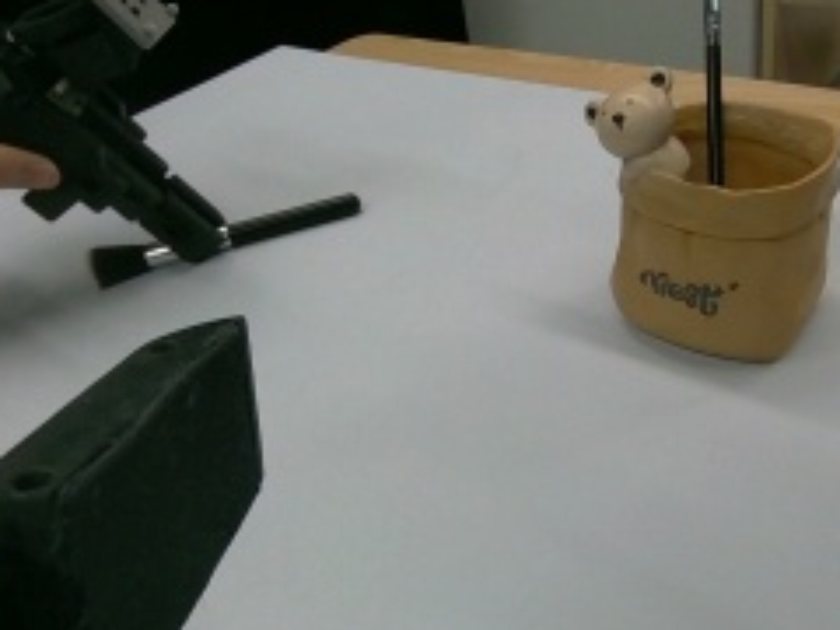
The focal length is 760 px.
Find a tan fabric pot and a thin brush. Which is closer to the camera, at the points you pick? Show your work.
Tan fabric pot: pixel (722, 246), depth: about 26.0 cm
Thin brush: pixel (120, 260), depth: about 40.6 cm
Comparison: 26.0 < 40.6
Answer: tan fabric pot
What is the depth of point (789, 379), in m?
0.280
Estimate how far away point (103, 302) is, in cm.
39.4
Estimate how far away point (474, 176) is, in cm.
44.7
